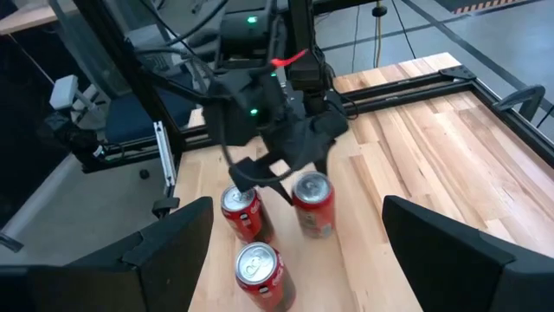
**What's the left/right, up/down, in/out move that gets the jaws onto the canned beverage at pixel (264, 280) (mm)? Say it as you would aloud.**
Left by twenty-three millimetres, down by two hundred millimetres, forward by one hundred sixty-seven millimetres.

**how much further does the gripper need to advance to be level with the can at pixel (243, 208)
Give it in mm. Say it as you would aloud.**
Two hundred sixty-eight millimetres.

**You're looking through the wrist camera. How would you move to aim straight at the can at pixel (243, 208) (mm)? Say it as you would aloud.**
Left by fifty-seven millimetres, down by one hundred sixty-one millimetres.

